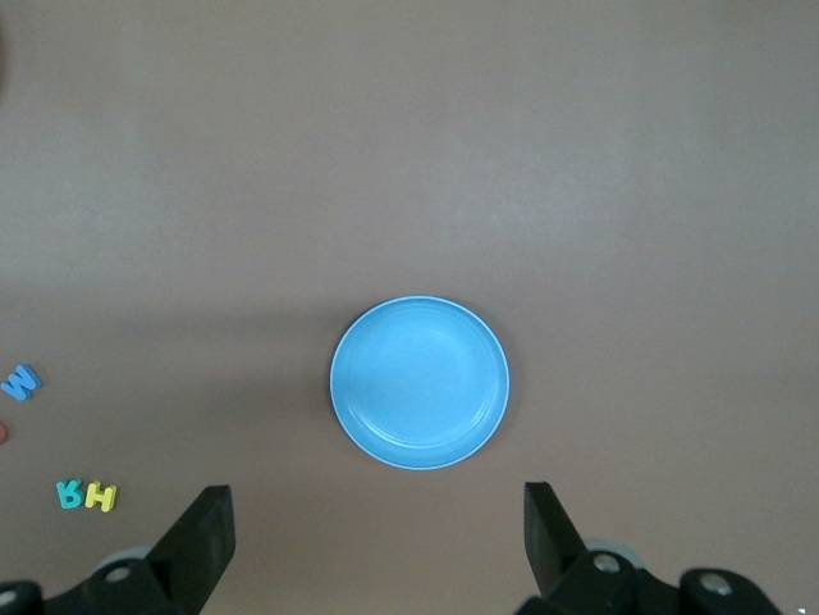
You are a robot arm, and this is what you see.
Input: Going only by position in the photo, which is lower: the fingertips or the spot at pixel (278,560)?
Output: the spot at pixel (278,560)
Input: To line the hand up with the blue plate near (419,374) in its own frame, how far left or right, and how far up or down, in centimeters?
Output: 2.2 centimeters right, 6.0 centimeters down
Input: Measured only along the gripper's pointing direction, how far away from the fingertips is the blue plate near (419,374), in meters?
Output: 0.394 meters
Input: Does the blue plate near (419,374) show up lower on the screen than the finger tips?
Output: no
